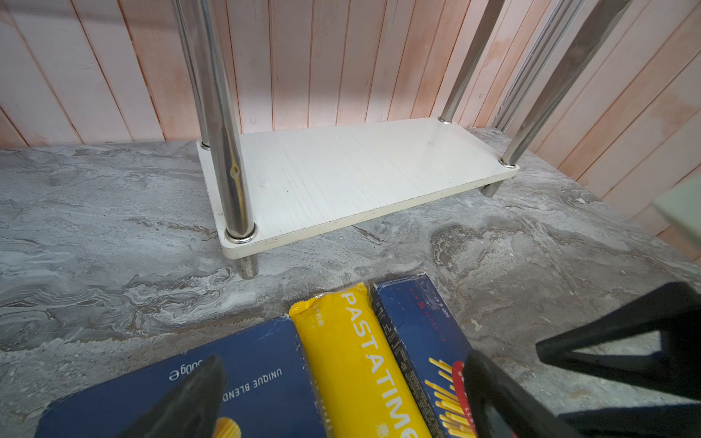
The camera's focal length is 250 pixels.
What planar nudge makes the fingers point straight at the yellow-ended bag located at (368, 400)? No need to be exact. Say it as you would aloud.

Right: two centimetres / down: twelve centimetres

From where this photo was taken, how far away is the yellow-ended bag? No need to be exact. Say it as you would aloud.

Twenty centimetres

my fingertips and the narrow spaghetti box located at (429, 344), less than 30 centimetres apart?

Yep

